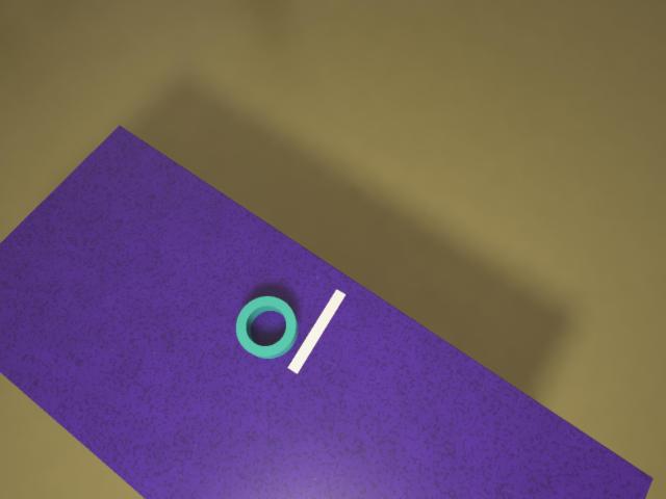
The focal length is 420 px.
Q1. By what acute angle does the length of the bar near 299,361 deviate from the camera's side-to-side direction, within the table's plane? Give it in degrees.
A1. 59°

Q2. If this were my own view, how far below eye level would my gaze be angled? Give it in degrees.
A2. 71°

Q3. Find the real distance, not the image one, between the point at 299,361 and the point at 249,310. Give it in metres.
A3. 0.14 m

